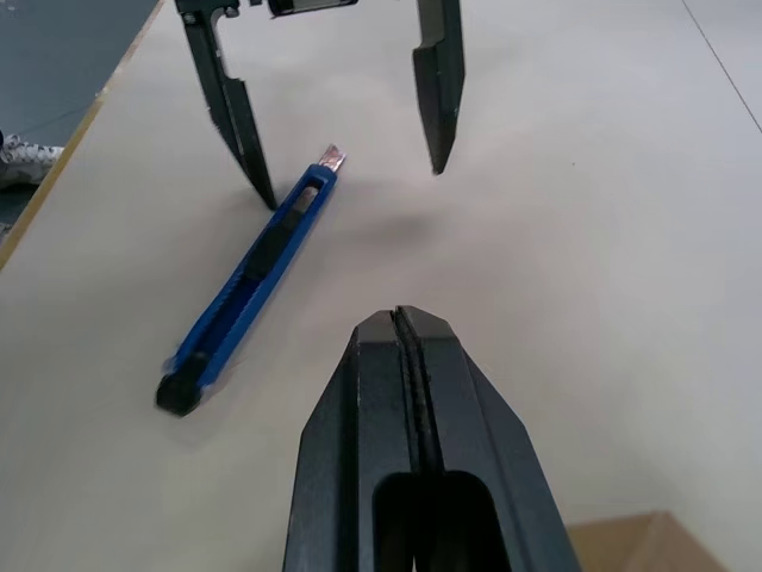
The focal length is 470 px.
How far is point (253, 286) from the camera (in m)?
0.174
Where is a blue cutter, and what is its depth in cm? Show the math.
Location: (199, 360)
Endpoints: (235, 269), (270, 292)
Size in pixels = sqrt((270 - 235)**2 + (292 - 269)**2) = 42 px
Physical size ~ 1.5 cm
Depth = focal length * physical size / size in pixels = 470 * 1.5 / 42 = 16.8 cm
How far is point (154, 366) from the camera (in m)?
0.153
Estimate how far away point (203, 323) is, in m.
0.161
